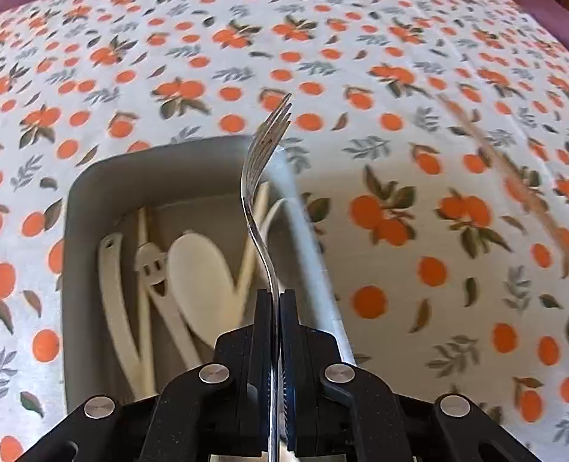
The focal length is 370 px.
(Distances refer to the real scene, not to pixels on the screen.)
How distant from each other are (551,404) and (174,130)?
343mm

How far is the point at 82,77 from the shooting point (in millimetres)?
314

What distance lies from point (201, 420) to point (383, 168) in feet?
0.768

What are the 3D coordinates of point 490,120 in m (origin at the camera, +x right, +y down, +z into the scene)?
(0.201, -0.104, 0.308)

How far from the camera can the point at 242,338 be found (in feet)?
0.326

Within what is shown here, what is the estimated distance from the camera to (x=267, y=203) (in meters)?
0.224

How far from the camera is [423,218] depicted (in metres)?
0.245

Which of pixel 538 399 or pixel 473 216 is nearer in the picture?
pixel 538 399

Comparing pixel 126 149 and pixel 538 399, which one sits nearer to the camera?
pixel 538 399

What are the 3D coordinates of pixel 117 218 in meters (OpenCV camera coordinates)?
(-0.106, -0.007, 0.217)

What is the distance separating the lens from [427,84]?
328 mm

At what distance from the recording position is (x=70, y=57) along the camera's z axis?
33.4cm

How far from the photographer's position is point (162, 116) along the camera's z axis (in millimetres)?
284

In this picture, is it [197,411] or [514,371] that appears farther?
[514,371]

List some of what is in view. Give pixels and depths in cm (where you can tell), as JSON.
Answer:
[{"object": "grey tray", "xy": [78, 197], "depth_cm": 17.9}, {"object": "metal fork", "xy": [252, 172]}]

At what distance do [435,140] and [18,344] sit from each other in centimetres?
34.6

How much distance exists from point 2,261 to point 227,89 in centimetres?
23.4

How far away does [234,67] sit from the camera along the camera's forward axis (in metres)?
0.323
